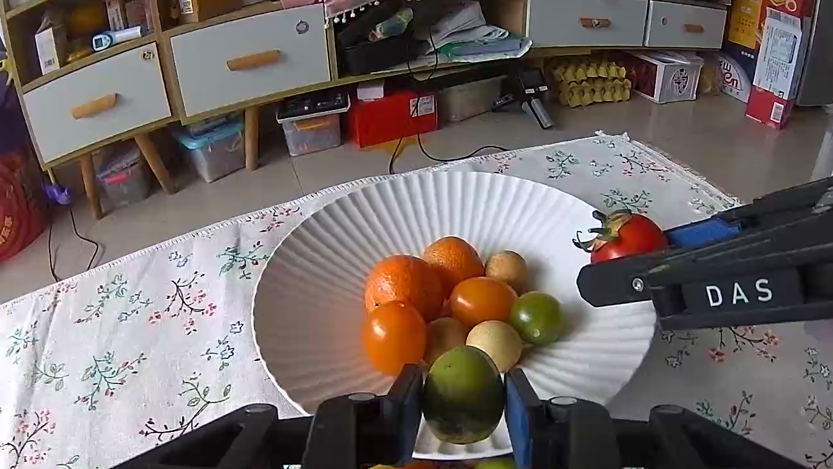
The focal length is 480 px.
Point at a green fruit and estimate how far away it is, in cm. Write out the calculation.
Pixel: (462, 394)
Edges: (464, 345), (464, 444)
Size in the image = 444 - 345 = 99 px
True size ≈ 3.1 cm
Distance = focal length × true size / size in the image = 480 × 3.1 / 99 = 15.0 cm
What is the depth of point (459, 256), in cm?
26.2
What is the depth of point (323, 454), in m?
0.079
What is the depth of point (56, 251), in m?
0.858
